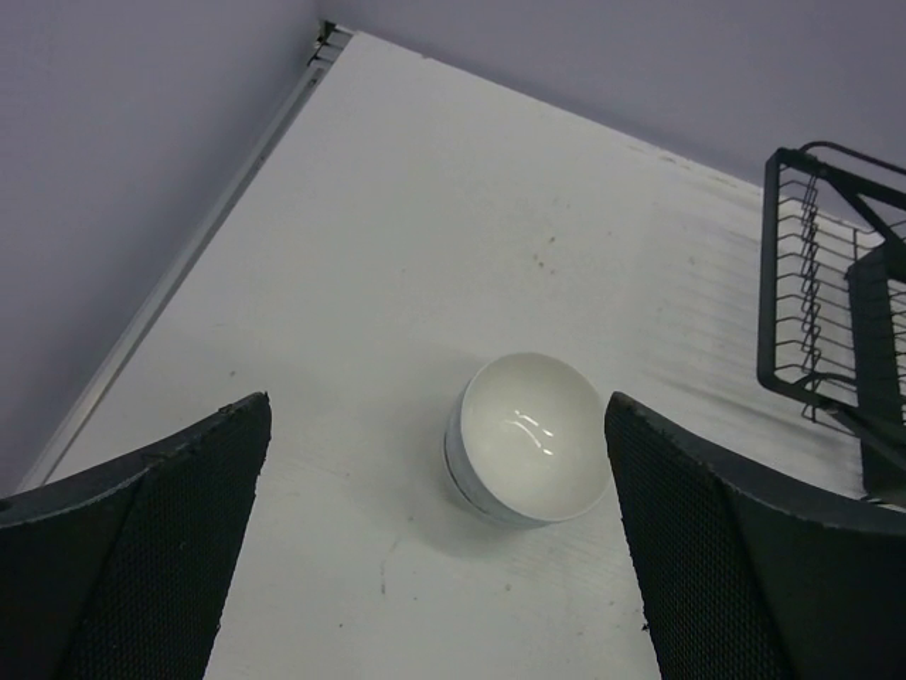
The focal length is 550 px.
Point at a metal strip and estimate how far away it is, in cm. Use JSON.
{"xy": [334, 38], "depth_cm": 70.2}
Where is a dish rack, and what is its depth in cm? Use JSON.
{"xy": [831, 308], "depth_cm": 61.4}
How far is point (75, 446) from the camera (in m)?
0.417
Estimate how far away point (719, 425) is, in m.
0.527
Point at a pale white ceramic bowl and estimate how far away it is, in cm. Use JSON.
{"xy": [524, 439], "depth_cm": 41.9}
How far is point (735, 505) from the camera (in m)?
0.080
